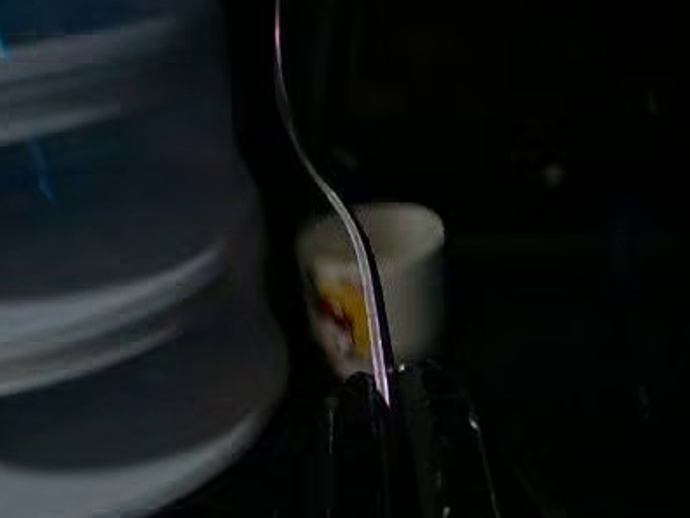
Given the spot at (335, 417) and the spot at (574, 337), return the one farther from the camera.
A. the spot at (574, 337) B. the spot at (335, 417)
A
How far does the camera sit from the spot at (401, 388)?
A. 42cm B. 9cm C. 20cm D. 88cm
B
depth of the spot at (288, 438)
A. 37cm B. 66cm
A
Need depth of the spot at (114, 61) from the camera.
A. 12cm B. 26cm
B
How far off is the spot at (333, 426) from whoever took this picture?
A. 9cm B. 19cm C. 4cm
A
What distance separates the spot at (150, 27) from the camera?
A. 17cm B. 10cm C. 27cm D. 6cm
C
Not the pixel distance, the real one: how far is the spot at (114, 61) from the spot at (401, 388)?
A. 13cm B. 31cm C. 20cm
C
